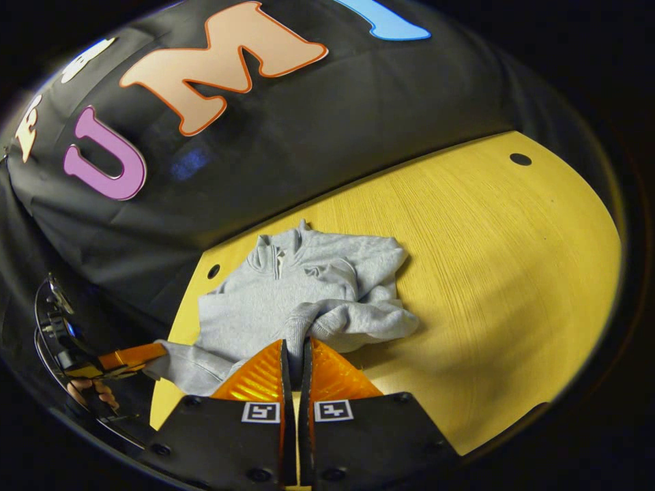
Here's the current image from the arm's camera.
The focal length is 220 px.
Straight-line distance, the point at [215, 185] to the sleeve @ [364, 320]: 48.5 centimeters.
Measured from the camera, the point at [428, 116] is 35.7 centimeters away.
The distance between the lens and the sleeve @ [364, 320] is 16.9 centimeters.
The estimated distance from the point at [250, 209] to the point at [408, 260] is 41.1 centimeters.
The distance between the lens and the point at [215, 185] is 46.6 centimeters.
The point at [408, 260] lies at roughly 32.1 centimeters from the camera.
